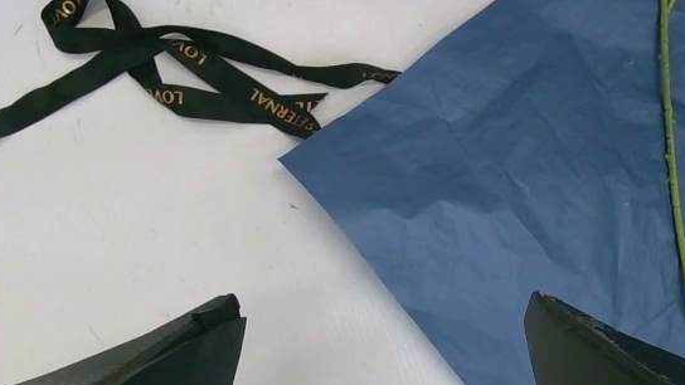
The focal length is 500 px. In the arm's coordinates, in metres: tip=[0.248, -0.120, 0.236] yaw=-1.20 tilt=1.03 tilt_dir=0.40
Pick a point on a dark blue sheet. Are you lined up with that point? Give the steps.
Dark blue sheet: pixel (500, 175)
Going straight down, the gripper lands at: (401, 316)
Error right in the image ≈ 0.075 m
Error up in the image ≈ 0.105 m
Image right, in the arm's axes = (cos(yaw), sin(yaw)) = (cos(-1.20), sin(-1.20)) = (0.362, -0.932)
Image up, in the arm's axes = (-sin(yaw), cos(yaw)) = (0.932, 0.362)
Move = error right · image right + error up · image up = 0.075 · (0.362, -0.932) + 0.105 · (0.932, 0.362) = (0.125, -0.032) m
Target = tip + move = (0.248, -0.120) + (0.125, -0.032) = (0.373, -0.152) m
Distance to move = √(0.125² + (-0.032)²) = 0.129 m
Lined up (within 0.02 m)? 0.129 ≥ 0.02, so no
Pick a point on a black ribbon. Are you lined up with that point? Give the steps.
Black ribbon: pixel (127, 49)
Going straight down, the gripper lands at: (401, 316)
Error right in the image ≈ -0.223 m
Error up in the image ≈ 0.215 m
Image right, in the arm's axes = (cos(yaw), sin(yaw)) = (cos(-1.20), sin(-1.20)) = (0.362, -0.932)
Image up, in the arm's axes = (-sin(yaw), cos(yaw)) = (0.932, 0.362)
Move = error right · image right + error up · image up = -0.223 · (0.362, -0.932) + 0.215 · (0.932, 0.362) = (0.120, 0.286) m
Target = tip + move = (0.248, -0.120) + (0.120, 0.286) = (0.368, 0.166) m
Distance to move = √(0.120² + 0.286²) = 0.310 m
Lined up (within 0.02 m)? 0.310 ≥ 0.02, so no
